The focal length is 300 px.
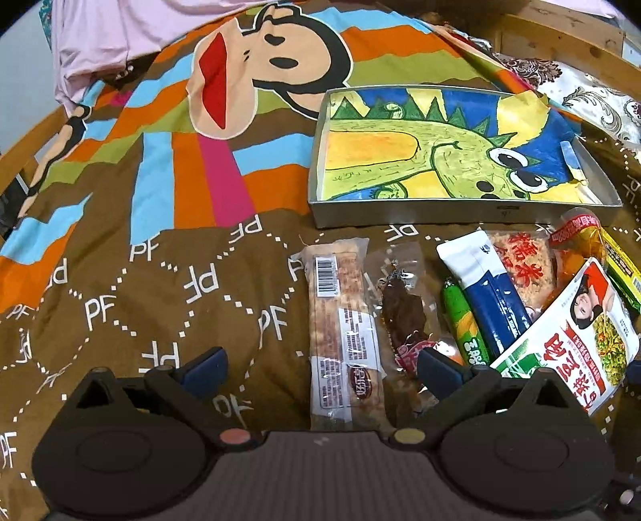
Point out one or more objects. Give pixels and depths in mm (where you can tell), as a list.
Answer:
- small sausage [465,325]: 181 mm
- shallow tray [461,219]: 247 mm
- long bar [345,333]: 168 mm
- pouch [487,289]: 183 mm
- rice cracker [525,265]: 196 mm
- clear packet [405,317]

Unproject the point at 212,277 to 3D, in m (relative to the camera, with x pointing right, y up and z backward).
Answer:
(-0.083, 0.000, -0.214)

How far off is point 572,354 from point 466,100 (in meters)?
0.389

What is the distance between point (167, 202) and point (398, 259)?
0.233m

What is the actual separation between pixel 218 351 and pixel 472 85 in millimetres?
526

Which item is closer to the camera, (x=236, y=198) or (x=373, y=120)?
(x=236, y=198)

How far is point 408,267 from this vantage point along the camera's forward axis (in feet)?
0.737

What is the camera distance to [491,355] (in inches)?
6.50

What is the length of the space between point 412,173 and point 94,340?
344 mm

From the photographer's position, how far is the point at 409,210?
0.250 metres

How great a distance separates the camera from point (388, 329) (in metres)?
0.192

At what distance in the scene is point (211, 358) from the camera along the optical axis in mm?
116

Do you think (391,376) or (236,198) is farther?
(236,198)

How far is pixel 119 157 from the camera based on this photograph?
0.966 feet

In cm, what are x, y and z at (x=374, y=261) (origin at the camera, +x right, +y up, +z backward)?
(4.2, 1.4, -23.8)

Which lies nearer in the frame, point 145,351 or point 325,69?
point 145,351

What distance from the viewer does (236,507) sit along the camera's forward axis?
0.038 metres

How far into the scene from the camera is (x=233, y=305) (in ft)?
0.671
